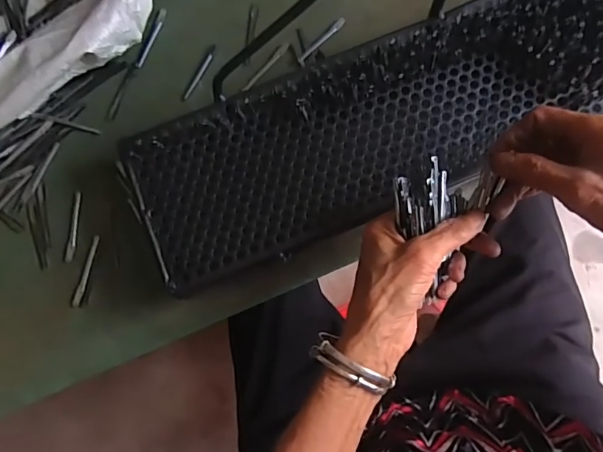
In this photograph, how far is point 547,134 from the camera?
0.980 feet

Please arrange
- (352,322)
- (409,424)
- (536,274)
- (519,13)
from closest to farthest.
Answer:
(352,322) → (519,13) → (409,424) → (536,274)

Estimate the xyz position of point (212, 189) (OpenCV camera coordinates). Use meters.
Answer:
(-0.074, -0.032, 0.408)

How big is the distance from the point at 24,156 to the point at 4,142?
0.074 feet

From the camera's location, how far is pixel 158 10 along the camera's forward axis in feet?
1.625

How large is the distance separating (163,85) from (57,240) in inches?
7.36

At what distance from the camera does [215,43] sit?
491 mm

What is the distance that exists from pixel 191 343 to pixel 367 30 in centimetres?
79.3

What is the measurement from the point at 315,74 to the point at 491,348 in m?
0.325

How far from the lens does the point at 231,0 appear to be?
0.492m

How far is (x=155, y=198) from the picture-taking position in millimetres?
411

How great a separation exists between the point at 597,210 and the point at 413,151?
15.7cm

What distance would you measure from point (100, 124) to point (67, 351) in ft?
0.738

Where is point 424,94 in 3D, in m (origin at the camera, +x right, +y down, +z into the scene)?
(0.109, -0.116, 0.390)

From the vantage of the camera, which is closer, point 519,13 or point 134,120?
point 519,13

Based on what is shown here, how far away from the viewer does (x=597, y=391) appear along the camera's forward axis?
0.446 meters

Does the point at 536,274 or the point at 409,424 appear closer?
the point at 409,424

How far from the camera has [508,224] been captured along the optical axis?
1.696 ft

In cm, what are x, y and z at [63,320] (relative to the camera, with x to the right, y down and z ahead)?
(-22.5, 9.0, 47.6)

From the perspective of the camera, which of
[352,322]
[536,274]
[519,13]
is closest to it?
[352,322]

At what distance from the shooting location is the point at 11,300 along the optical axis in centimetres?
48.3

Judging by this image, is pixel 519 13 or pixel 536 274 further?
pixel 536 274

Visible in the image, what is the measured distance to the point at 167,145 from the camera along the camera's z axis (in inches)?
16.40
